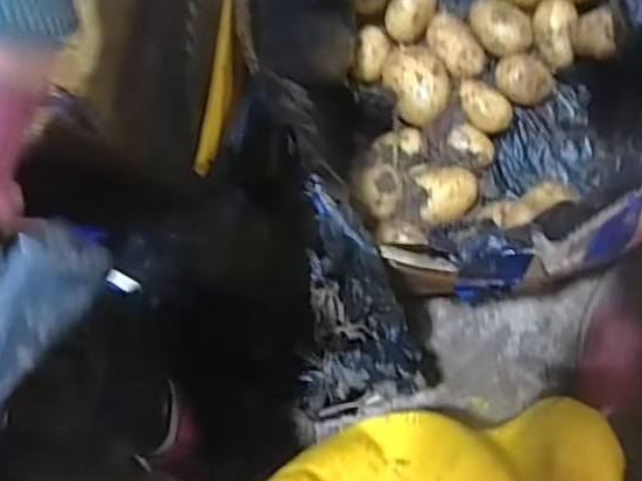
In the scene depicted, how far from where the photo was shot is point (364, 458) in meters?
0.544

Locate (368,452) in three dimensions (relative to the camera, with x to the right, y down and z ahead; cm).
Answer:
(4.1, 16.4, 55.1)

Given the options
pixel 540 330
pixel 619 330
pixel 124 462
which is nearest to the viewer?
pixel 124 462

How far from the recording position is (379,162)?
2.227 feet

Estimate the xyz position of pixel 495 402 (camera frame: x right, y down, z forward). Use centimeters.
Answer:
(19.1, 17.1, 72.9)

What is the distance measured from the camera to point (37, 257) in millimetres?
241

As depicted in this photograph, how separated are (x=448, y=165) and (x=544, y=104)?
0.149 m

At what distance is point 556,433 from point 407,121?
0.367 meters

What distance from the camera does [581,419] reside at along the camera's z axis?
470 mm

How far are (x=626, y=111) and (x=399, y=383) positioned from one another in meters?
0.364

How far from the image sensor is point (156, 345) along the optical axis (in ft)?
2.240

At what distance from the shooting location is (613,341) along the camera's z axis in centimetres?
66.5

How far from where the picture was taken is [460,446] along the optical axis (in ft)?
1.623

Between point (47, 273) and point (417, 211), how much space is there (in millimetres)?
488

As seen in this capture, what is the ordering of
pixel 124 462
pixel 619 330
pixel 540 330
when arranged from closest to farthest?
1. pixel 124 462
2. pixel 619 330
3. pixel 540 330

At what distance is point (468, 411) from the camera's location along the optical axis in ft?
2.395

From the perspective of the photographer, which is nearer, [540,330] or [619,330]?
[619,330]

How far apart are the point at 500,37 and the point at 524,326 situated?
1.045 ft

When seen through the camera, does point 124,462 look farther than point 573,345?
No

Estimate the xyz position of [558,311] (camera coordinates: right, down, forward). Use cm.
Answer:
(26.6, 7.7, 73.6)

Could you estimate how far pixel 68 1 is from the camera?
22.9cm

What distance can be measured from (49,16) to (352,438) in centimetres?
41.5

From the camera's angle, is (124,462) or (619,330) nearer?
(124,462)
